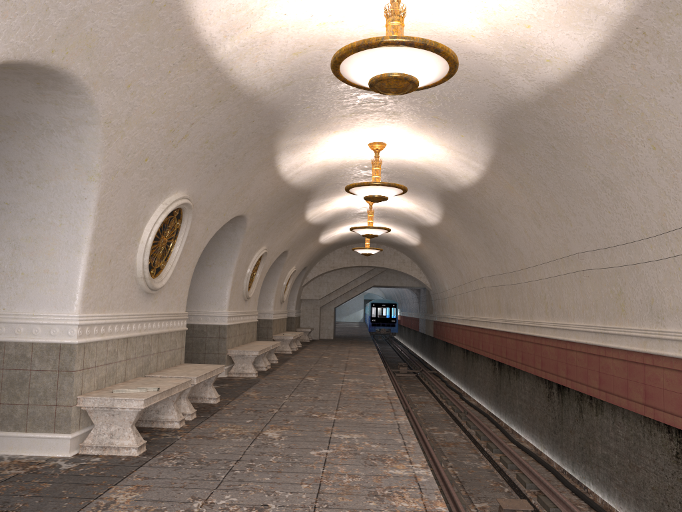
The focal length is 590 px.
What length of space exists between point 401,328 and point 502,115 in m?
37.7

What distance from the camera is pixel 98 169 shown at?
4.96 m

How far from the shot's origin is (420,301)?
29722 millimetres

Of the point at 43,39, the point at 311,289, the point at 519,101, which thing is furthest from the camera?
the point at 311,289

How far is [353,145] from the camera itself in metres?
9.50

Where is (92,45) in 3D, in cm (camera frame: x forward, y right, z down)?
(392, -165, -140)

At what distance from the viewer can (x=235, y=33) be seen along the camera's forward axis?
4.98 meters

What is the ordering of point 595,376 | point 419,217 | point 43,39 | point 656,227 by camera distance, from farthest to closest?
1. point 419,217
2. point 595,376
3. point 656,227
4. point 43,39

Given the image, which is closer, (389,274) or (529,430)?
(529,430)

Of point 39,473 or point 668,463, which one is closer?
point 39,473

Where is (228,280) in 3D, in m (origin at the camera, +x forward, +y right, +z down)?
(11.23, -2.15, 0.46)

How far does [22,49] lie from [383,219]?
46.8ft

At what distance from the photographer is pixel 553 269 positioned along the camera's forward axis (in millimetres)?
9049

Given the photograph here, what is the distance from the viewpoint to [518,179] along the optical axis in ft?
27.5

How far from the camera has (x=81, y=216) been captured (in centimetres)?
518

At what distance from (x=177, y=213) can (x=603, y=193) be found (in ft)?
16.0

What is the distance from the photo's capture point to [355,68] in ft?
15.0

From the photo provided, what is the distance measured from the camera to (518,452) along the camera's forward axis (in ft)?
33.3

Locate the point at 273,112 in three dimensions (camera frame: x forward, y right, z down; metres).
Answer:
(7.02, -0.80, -1.71)

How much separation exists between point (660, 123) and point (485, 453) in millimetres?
7012

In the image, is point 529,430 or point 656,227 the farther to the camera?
point 529,430

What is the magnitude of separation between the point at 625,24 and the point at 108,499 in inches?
197

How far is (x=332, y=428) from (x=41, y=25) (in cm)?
489
